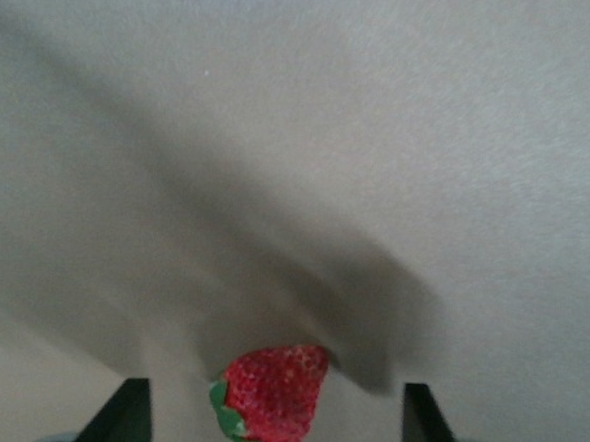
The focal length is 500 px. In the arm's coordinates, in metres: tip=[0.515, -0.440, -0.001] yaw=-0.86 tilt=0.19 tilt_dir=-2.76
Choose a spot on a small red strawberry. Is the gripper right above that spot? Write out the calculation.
Small red strawberry: pixel (266, 395)
Going straight down, the gripper lands at: (277, 417)
Offset right in the image ~ 0.000 m
Offset up in the image ~ 0.020 m
Image right, in the arm's axes = (cos(yaw), sin(yaw)) = (cos(-0.86), sin(-0.86)) = (0.652, -0.758)
Image up, in the arm's axes = (-sin(yaw), cos(yaw)) = (0.758, 0.652)
Move = offset right * image right + offset up * image up = 0.000 * (0.652, -0.758) + 0.020 * (0.758, 0.652) = (0.015, 0.013) m
New position = tip + move = (0.515, -0.440) + (0.015, 0.013) = (0.530, -0.427) m
Length of the move = sqrt(0.015**2 + 0.013**2) = 0.01985 m
Lined up (within 0.02 m)? 0.01985 < 0.02, so yes
